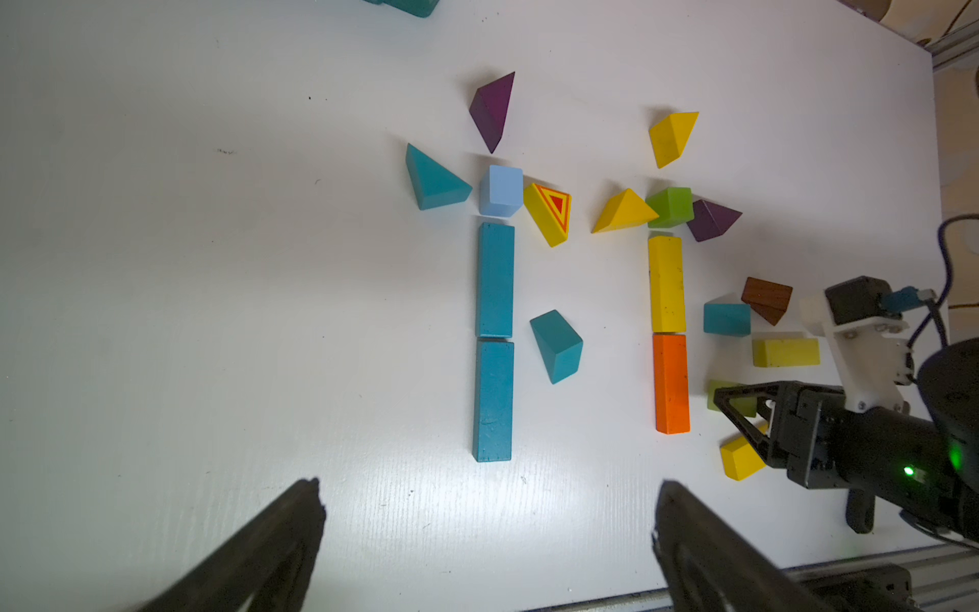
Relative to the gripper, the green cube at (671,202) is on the right.
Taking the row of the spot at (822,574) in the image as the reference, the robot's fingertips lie above it.
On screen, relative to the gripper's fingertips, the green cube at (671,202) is higher.
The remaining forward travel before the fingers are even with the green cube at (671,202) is 0.273 metres.
